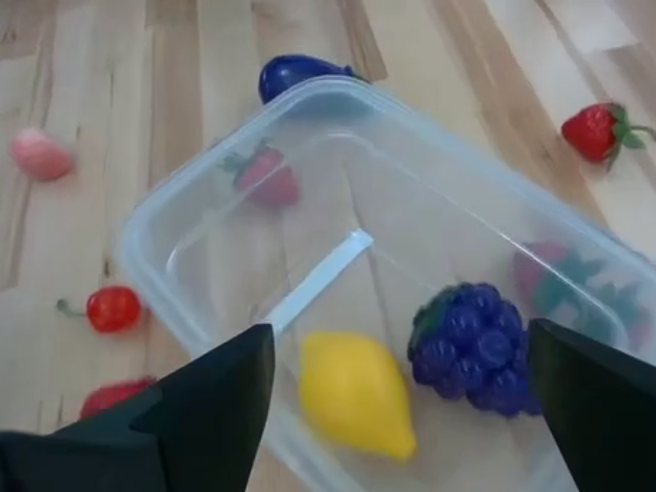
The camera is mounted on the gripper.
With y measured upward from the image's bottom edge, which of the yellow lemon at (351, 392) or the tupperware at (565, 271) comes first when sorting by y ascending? the yellow lemon
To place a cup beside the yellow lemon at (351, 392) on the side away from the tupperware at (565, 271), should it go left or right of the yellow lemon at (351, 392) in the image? left
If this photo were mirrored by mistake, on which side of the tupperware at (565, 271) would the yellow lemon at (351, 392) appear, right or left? right
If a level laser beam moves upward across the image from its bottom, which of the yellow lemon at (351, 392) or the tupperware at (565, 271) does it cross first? the yellow lemon
